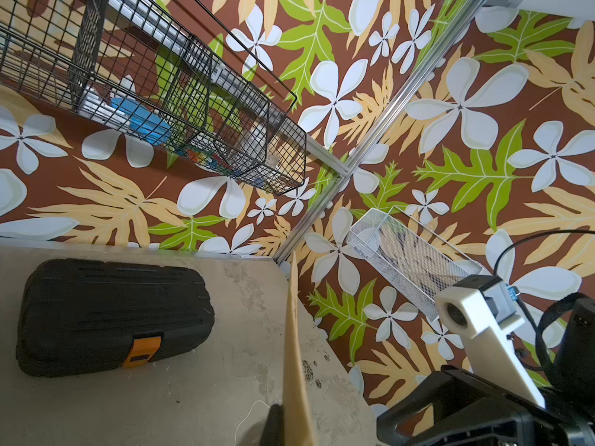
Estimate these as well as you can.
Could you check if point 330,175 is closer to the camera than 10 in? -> Nope.
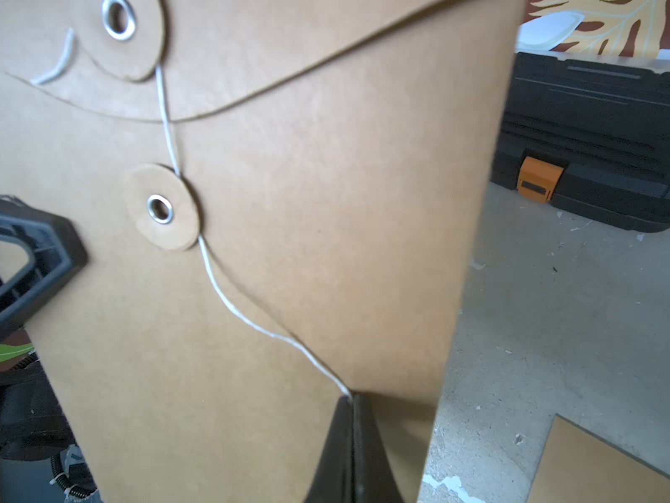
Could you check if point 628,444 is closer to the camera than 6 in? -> Nope.
